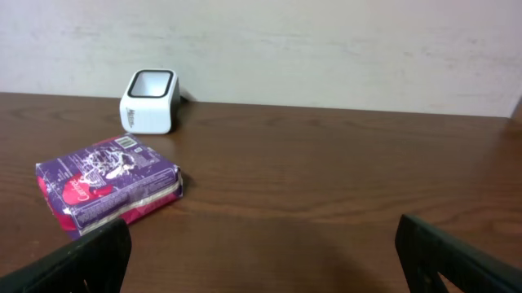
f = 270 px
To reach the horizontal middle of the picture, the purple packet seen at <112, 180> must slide right.
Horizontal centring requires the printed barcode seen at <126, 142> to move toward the right.
